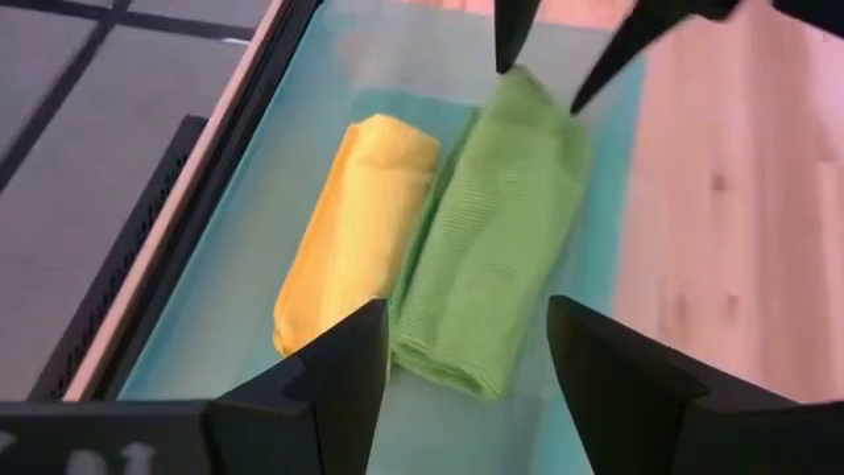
Query: Is the tighter yellow towel at pixel [350, 231] sitting left or right of the fingertips? Reply in plain English.
Result: For the tighter yellow towel at pixel [350, 231], it's left.
Query: Distance the end effector must still advance to draw even with the tighter yellow towel at pixel [350, 231]? Give it in centimeters. Roughly is fine. Reply in plain English.
Result: Around 11 centimetres to go.
